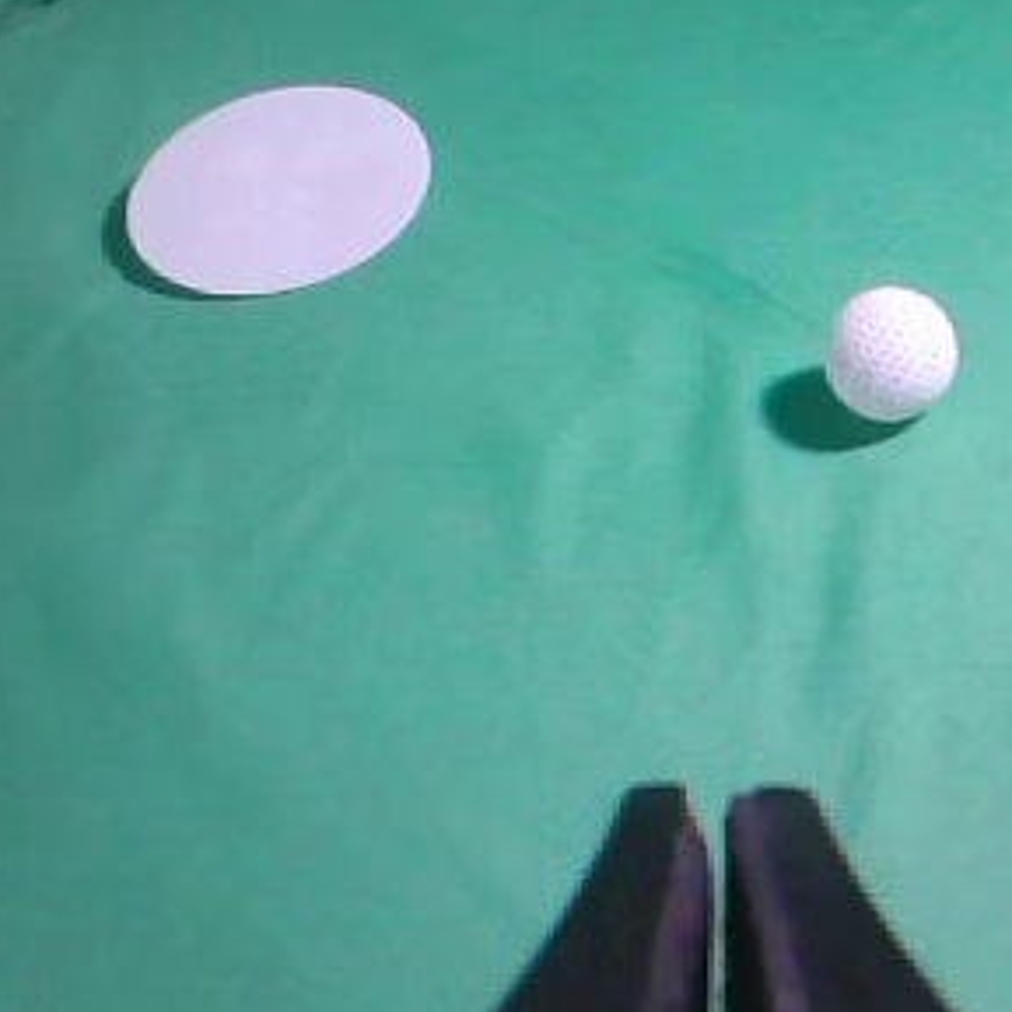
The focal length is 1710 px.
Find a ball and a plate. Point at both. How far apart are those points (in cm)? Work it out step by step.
Ball: at (891, 351), depth ≈ 51.1 cm
Plate: at (285, 187), depth ≈ 68.9 cm
Gap in the image plane ≈ 23.5 cm
Depth gap = 68.9 - 51.1 = 17.8 cm
Distance = √(gap in the image plane² + depth gap²) = √(23.5² + 17.8²) = 29.5 cm
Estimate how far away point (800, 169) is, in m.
0.65
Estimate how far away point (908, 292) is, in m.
0.58
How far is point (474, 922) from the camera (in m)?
0.43
